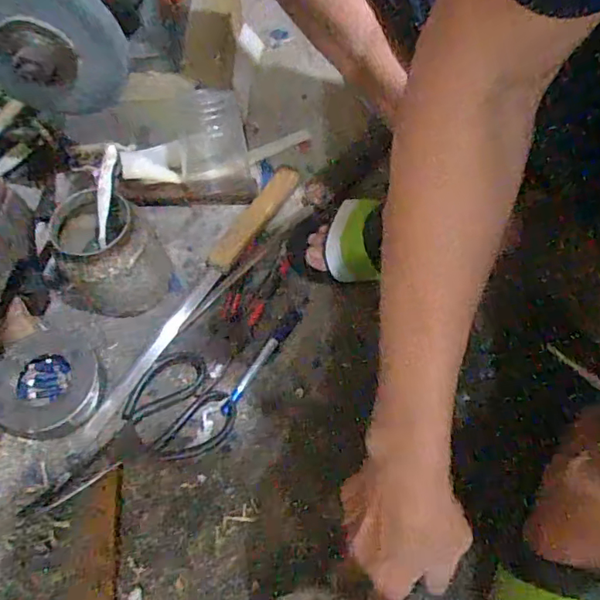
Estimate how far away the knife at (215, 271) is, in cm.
60.6
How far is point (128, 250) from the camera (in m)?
0.52
